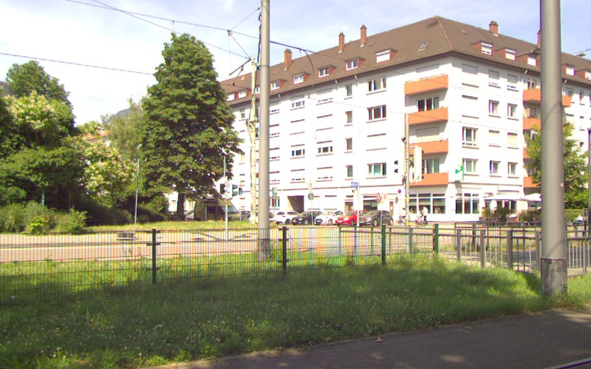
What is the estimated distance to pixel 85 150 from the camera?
31.5 meters

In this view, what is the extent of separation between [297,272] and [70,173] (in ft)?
88.7

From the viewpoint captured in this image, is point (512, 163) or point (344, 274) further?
point (512, 163)

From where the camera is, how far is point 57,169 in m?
29.6

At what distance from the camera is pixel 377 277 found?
912 centimetres

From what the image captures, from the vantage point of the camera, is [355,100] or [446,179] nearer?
[446,179]

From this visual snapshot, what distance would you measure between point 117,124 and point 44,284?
5016 centimetres

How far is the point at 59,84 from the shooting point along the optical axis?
66887 mm

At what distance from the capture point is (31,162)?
29.1 m

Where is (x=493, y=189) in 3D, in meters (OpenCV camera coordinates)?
(19.34, 0.49, 50.80)

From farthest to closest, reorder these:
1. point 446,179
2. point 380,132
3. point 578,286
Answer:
point 380,132 → point 446,179 → point 578,286

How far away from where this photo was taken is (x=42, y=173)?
29.6 meters

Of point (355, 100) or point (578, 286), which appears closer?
point (578, 286)

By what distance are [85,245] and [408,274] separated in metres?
15.1

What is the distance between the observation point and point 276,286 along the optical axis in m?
8.46

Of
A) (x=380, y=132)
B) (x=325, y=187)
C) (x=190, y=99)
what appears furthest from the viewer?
(x=325, y=187)

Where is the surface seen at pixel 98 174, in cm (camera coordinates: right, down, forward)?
(-1260, -62, 3103)

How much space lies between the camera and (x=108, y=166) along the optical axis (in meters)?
31.7

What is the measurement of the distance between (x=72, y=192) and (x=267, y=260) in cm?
2996

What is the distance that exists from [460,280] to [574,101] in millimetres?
59859

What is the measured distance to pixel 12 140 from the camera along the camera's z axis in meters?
30.8

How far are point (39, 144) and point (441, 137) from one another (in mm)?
33980

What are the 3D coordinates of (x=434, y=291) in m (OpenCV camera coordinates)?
(2.24, 1.68, 8.28)
